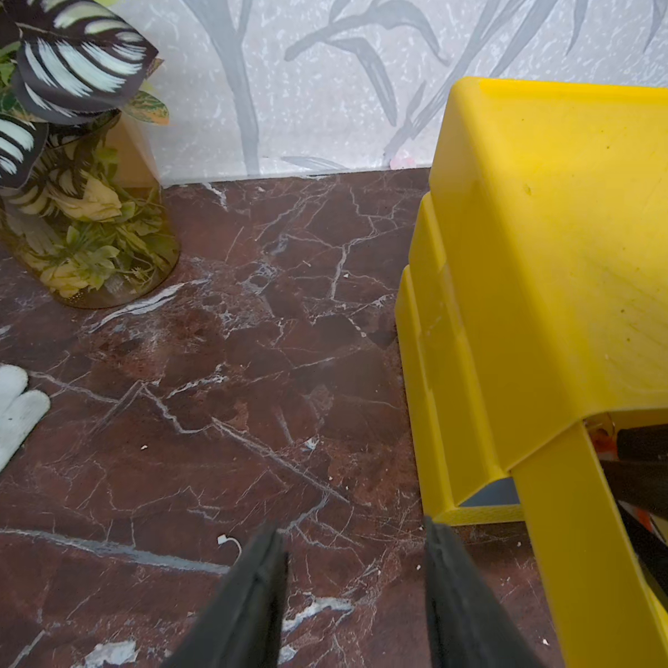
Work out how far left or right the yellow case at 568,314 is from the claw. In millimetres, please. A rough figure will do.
Around 79 millimetres to the right.
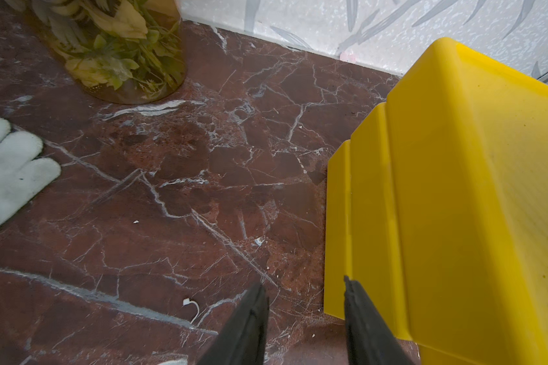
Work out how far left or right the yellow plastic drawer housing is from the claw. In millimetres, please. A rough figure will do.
Around 93 millimetres to the right.
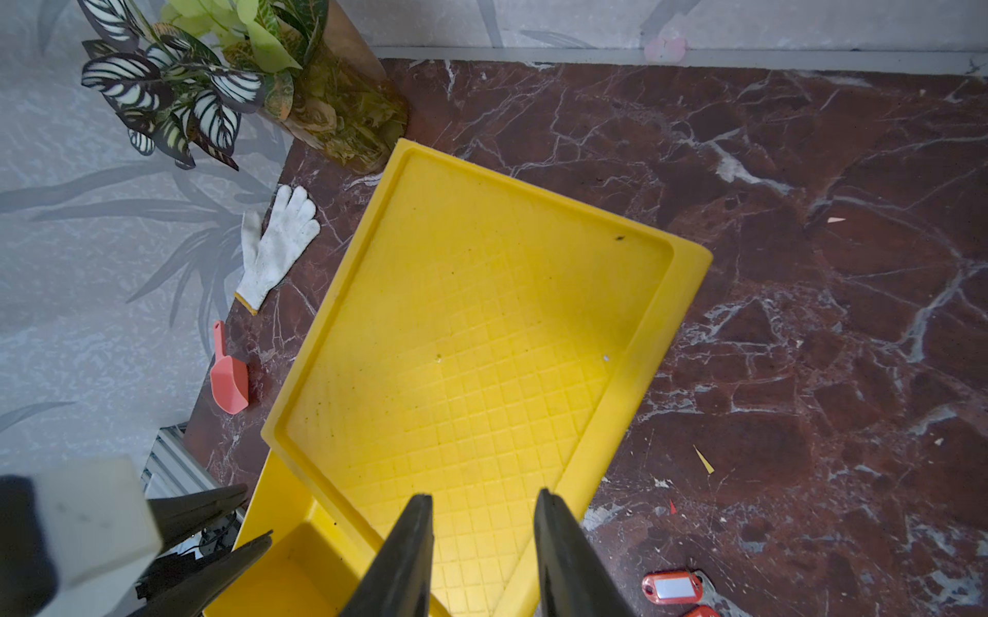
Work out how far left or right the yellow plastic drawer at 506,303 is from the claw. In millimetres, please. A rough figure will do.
Around 11 millimetres to the right.
